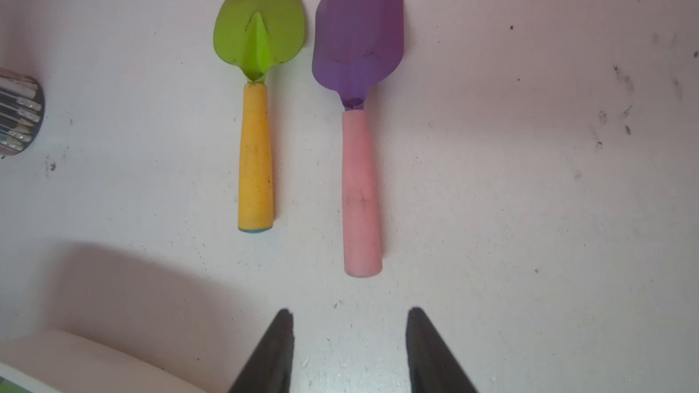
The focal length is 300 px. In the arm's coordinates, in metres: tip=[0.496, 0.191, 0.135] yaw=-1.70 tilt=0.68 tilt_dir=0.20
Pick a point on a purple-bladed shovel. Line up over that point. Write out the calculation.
Purple-bladed shovel: pixel (361, 175)
Going straight down, the gripper lands at: (392, 265)
Offset right in the picture ≈ -0.016 m
Offset up in the picture ≈ 0.056 m
Picture right, in the arm's axes = (cos(yaw), sin(yaw)) = (cos(-1.70), sin(-1.70)) = (-0.129, -0.992)
Picture up, in the arm's axes = (-sin(yaw), cos(yaw)) = (0.992, -0.129)
Move = offset right · picture right + offset up · picture up = -0.016 · (-0.129, -0.992) + 0.056 · (0.992, -0.129) = (0.058, 0.009) m
Target = tip + move = (0.496, 0.191) + (0.058, 0.009) = (0.554, 0.200) m
Distance to move = √(0.058² + 0.009²) = 0.059 m
Lined up before the move (within 0.02 m)? 0.059 ≥ 0.02, so no
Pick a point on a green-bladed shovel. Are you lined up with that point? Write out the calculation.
Green-bladed shovel: pixel (254, 147)
Going straight down, the gripper lands at: (392, 265)
Offset right in the picture ≈ -0.096 m
Offset up in the picture ≈ 0.076 m
Picture right, in the arm's axes = (cos(yaw), sin(yaw)) = (cos(-1.70), sin(-1.70)) = (-0.129, -0.992)
Picture up, in the arm's axes = (-sin(yaw), cos(yaw)) = (0.992, -0.129)
Move = offset right · picture right + offset up · picture up = -0.096 · (-0.129, -0.992) + 0.076 · (0.992, -0.129) = (0.088, 0.085) m
Target = tip + move = (0.496, 0.191) + (0.088, 0.085) = (0.584, 0.276) m
Distance to move = √(0.088² + 0.085²) = 0.122 m
Lined up (within 0.02 m)? 0.122 ≥ 0.02, so no
